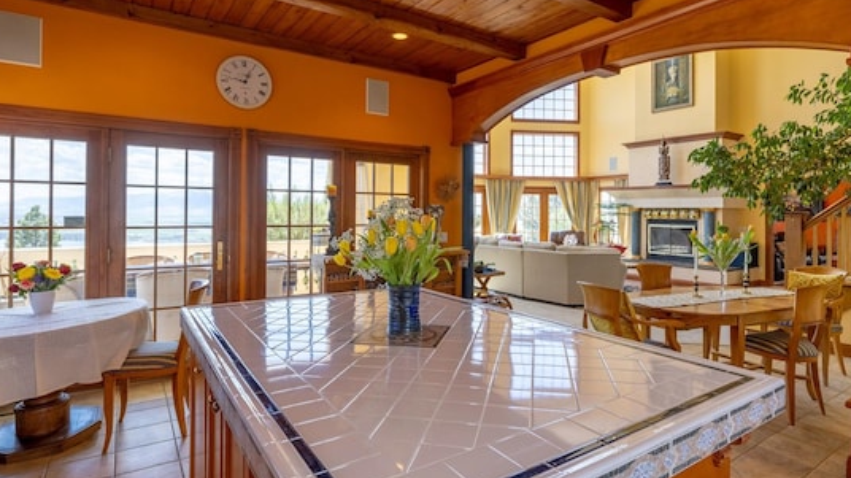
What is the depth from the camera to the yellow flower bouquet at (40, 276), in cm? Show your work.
Opposite edges: (9, 278), (72, 275)
Real size across the view ≈ 35.1 cm
Apparent size = √((72 - 9)² + (278 - 275)²) = 63 px
Focal length ≈ 460 px
Depth = focal length · real size / apparent size = 460 · 35.1 / 63 = 256.3 cm
